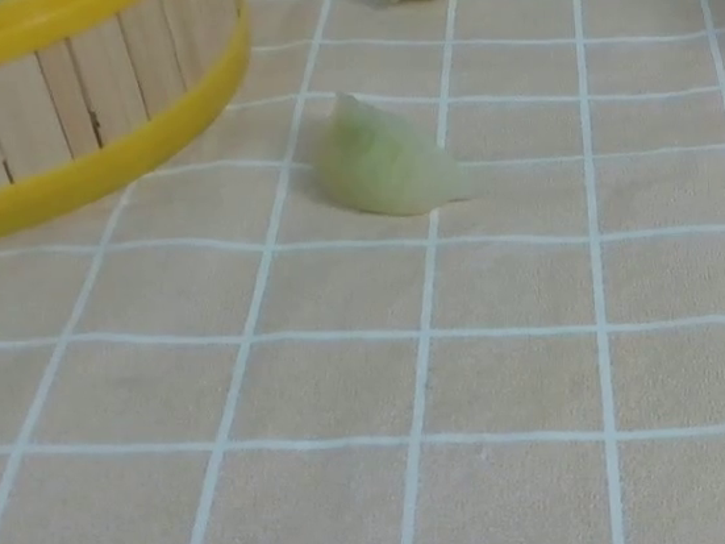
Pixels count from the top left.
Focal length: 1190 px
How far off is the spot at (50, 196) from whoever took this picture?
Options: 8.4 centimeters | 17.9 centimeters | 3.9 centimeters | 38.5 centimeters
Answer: 38.5 centimeters
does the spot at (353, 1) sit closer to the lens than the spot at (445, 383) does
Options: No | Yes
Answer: No
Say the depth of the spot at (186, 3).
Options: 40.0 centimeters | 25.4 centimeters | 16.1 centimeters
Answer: 40.0 centimeters
